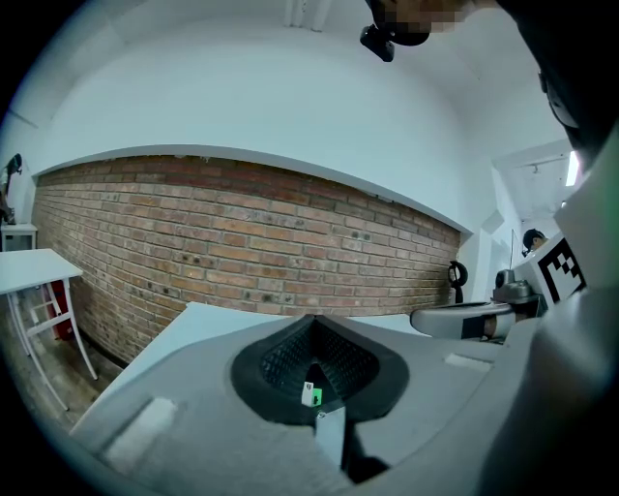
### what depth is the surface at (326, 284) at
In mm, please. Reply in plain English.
The surface at (326, 284) sits 680 mm from the camera.

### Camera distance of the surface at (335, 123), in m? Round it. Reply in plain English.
The surface at (335, 123) appears at a camera distance of 0.52 m.

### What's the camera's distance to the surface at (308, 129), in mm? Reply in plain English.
Along the camera's viewing axis, the surface at (308, 129) is 497 mm out.

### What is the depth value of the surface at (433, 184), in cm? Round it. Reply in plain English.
The camera is separated from the surface at (433, 184) by 67 cm.

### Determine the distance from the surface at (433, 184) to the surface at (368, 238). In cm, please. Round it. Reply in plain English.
Measured in 3D, the distance from the surface at (433, 184) to the surface at (368, 238) is 54 cm.

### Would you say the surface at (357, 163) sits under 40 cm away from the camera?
no

